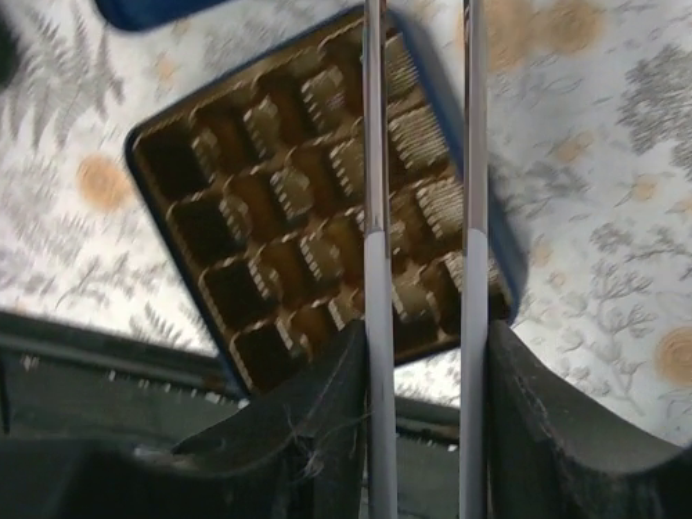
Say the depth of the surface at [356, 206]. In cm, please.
about 34.4 centimeters

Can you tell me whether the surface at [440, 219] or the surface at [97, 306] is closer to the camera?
the surface at [440, 219]

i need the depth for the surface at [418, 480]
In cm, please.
about 41.6 centimeters

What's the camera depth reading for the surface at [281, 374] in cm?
about 39.2 centimeters

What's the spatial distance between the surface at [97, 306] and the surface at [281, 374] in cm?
about 17.3 centimeters

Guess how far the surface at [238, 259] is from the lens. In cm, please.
about 38.6 centimeters

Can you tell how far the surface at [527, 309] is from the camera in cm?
about 35.8 centimeters

